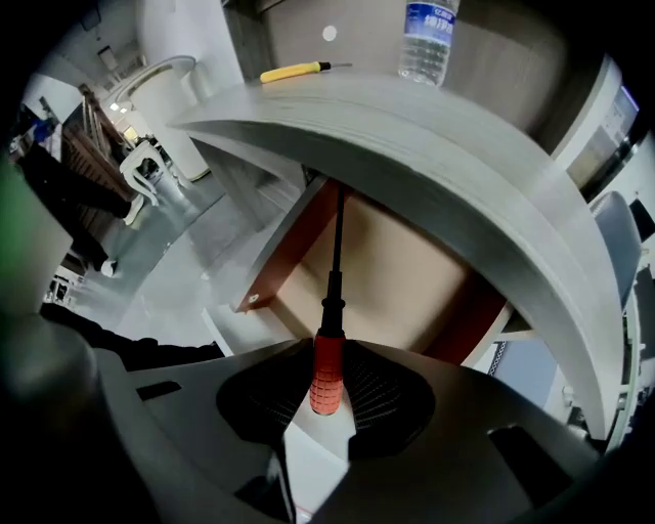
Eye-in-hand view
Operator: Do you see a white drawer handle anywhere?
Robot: no
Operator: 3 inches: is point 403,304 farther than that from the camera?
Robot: yes
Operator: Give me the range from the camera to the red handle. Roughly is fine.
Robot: 4 inches
